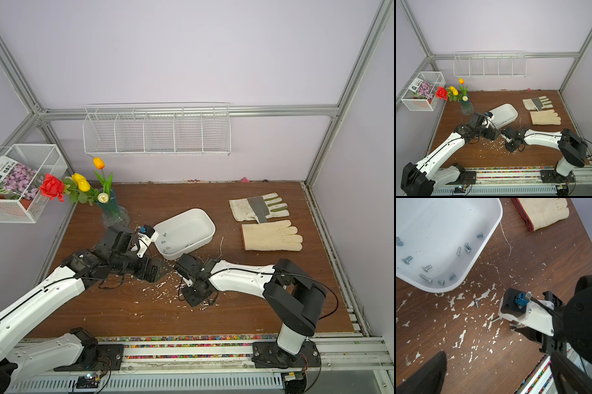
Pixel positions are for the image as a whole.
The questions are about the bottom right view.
The white storage box seen at x=407, y=223 right of the gripper? True or false? -> false
For alignment with the white storage box seen at x=407, y=223, how much vertical motion in the tool frame does the gripper need (inches)? Positive means down. -> -4.2
